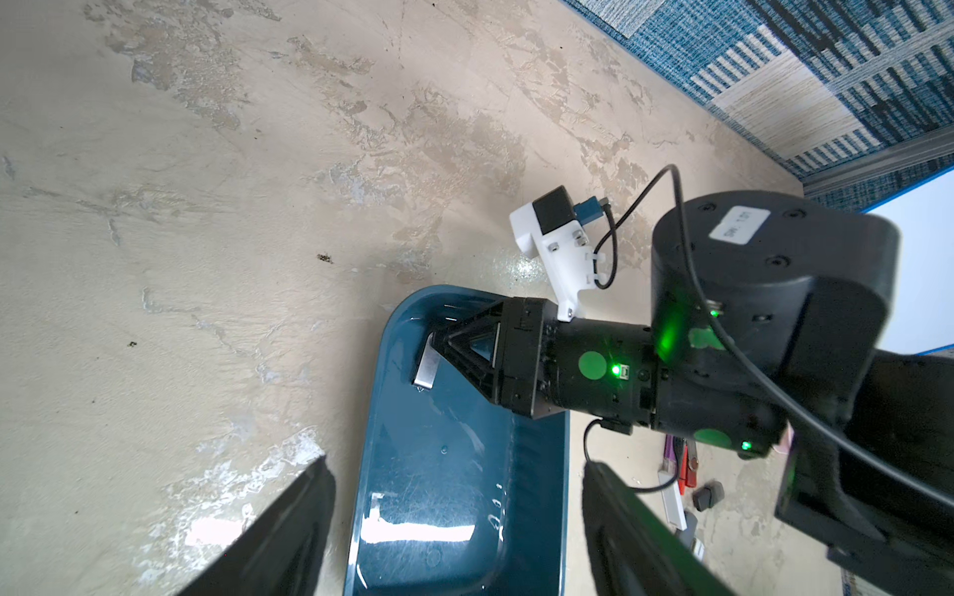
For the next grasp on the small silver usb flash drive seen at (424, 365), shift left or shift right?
left
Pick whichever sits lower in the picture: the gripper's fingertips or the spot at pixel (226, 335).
the gripper's fingertips
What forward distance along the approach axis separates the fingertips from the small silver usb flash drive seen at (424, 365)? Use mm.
165
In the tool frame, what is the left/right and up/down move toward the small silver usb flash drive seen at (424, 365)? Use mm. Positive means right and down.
(-34, 94)
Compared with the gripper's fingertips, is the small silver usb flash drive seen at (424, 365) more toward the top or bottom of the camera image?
top
